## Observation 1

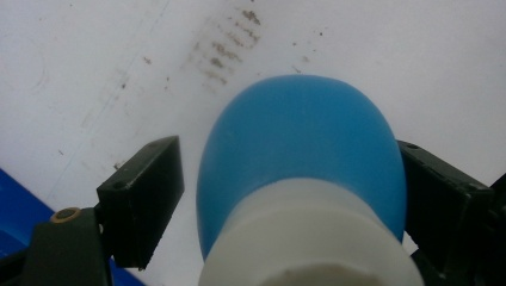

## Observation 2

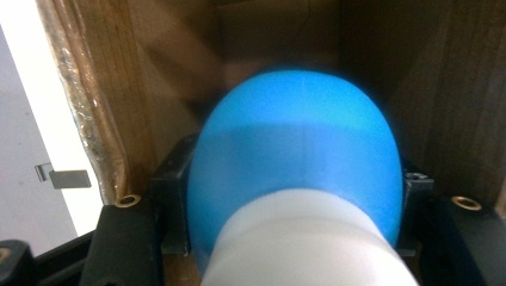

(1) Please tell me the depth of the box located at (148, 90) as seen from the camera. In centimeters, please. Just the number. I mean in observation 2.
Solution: 8.3
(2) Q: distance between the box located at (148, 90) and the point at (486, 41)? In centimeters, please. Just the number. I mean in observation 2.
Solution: 9.5
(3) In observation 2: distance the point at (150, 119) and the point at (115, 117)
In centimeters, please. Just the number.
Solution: 2.0
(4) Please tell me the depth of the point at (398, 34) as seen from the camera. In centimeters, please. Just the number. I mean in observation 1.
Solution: 19.6
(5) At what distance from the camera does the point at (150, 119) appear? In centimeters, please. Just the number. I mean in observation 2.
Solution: 8.5
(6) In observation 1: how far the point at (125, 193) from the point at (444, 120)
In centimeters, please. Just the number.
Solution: 23.3
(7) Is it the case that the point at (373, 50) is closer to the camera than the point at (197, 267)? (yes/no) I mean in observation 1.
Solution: yes
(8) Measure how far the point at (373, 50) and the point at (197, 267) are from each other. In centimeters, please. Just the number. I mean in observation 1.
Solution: 25.0
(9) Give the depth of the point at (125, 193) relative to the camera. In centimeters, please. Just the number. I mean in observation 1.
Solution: 7.1
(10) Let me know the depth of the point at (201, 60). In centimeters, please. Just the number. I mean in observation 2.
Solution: 14.8
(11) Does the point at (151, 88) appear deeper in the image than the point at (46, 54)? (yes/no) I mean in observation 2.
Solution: no
